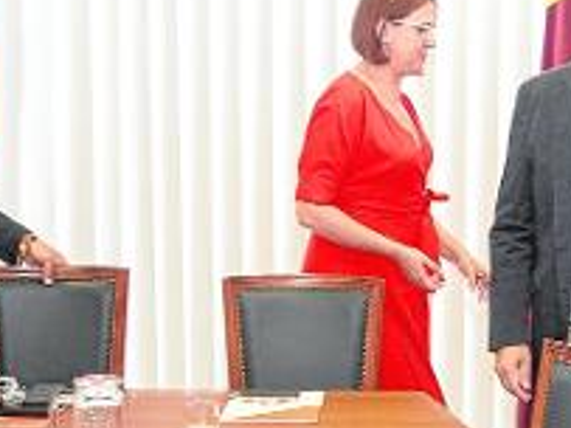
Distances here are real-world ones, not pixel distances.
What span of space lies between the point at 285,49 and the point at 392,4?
0.93m

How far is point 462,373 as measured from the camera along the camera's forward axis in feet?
15.1

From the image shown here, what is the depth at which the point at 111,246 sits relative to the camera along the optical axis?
460 cm

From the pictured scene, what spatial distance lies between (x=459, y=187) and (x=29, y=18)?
5.44 feet

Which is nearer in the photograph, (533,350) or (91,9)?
(533,350)

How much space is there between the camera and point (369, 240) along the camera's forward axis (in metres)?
3.54

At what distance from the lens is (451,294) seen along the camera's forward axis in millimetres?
4580

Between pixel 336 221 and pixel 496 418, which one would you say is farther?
pixel 496 418

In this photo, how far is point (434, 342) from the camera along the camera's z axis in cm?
461

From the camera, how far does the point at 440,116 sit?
451cm

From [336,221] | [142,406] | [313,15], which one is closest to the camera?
[142,406]

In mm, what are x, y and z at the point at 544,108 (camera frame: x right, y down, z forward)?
(640, -260, 3078)

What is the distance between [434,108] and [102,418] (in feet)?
8.67

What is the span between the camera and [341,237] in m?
3.58

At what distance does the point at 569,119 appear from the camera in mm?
3018

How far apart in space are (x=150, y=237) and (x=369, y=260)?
121cm

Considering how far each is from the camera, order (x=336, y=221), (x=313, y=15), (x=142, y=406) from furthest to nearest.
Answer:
(x=313, y=15)
(x=336, y=221)
(x=142, y=406)

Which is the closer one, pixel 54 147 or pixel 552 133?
pixel 552 133

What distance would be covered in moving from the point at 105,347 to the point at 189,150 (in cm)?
134

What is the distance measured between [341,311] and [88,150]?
63.9 inches

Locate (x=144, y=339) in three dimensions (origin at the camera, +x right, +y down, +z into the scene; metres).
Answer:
(-0.52, 0.46, 4.62)

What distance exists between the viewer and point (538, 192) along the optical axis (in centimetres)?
308

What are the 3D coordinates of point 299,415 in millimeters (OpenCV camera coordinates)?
(31, 434, 2692)
